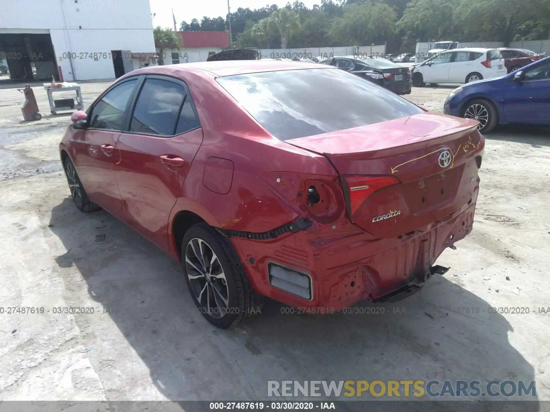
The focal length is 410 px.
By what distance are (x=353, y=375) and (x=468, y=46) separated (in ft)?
148

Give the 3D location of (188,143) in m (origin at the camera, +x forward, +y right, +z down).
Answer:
(2.79, -0.59, -0.42)

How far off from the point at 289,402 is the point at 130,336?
4.12 ft

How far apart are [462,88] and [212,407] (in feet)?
26.4

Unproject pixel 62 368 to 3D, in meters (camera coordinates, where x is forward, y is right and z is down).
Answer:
(2.63, -1.36, 1.04)

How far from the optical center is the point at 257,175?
2266 mm

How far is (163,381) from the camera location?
2496 millimetres

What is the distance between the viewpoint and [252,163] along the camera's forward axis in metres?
2.30

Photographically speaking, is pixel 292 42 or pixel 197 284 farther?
pixel 292 42

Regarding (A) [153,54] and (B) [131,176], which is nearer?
(B) [131,176]

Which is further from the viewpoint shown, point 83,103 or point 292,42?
point 292,42

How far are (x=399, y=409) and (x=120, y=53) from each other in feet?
144

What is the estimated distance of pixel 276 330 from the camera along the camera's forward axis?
2922 mm

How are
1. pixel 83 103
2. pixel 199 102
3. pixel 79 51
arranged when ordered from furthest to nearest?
pixel 79 51 > pixel 83 103 > pixel 199 102

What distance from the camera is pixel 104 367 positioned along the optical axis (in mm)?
2635

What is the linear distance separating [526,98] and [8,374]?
8484mm

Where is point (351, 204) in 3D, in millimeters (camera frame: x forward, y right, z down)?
(2096, 391, -9)

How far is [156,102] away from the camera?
10.9 feet

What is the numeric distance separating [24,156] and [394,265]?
8624 millimetres

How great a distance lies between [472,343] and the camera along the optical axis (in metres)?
2.69

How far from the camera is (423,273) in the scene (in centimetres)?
258

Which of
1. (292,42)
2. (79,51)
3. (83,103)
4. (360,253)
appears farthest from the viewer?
(292,42)

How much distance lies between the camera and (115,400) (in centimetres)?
238
